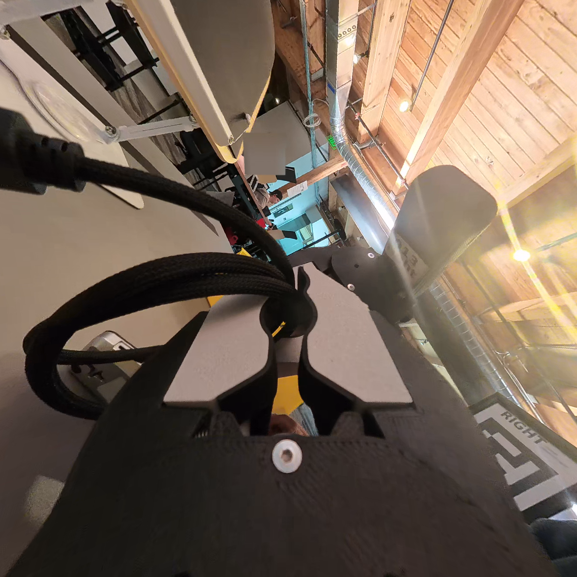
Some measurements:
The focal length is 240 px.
Straight-line distance, the grey table at (78, 237) to the spot at pixel (425, 45): 427.7 cm.
Between the spot at pixel (574, 365) and the grey table at (78, 237), the greater distance from the camera belongs to the spot at pixel (574, 365).
The depth of the spot at pixel (242, 420) is 7.2 cm.
Of the spot at pixel (425, 45) and the spot at pixel (492, 284), the lower depth value goes to the spot at pixel (425, 45).
In this image, the depth of the spot at pixel (70, 75) is roughly 38.3 cm.
The depth at the spot at pixel (152, 374) is 7.0 cm.
